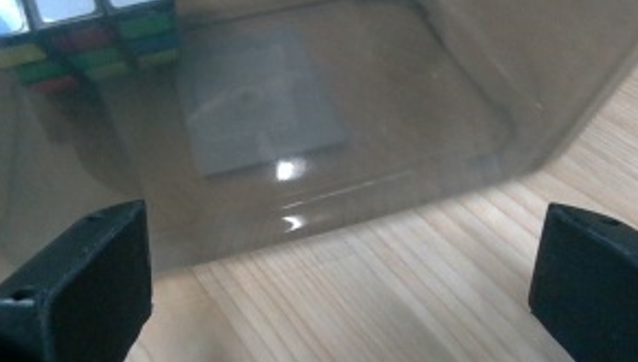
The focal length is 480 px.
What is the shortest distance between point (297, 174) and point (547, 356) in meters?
0.088

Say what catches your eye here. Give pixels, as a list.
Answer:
- box wall (441, 75)

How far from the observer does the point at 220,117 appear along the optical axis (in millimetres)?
172

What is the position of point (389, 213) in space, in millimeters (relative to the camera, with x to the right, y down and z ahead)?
(21, 10, 148)

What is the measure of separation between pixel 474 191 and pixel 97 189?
124 mm

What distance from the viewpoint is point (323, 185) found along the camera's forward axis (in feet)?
0.508

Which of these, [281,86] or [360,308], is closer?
[360,308]

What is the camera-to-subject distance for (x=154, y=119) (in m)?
0.171

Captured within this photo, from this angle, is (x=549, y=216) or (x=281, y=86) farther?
(x=281, y=86)

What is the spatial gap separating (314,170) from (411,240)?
0.039m

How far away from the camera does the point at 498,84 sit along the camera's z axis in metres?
0.186

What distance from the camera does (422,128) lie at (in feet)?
0.562

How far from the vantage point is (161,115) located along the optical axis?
17.2 cm

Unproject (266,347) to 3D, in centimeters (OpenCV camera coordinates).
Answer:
(-1.4, 4.3, 12.1)

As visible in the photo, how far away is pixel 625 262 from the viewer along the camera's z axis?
7.4 centimetres

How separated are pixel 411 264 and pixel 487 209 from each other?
32 mm

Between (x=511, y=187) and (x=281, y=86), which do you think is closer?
(x=511, y=187)

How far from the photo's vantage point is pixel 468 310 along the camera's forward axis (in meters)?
0.129
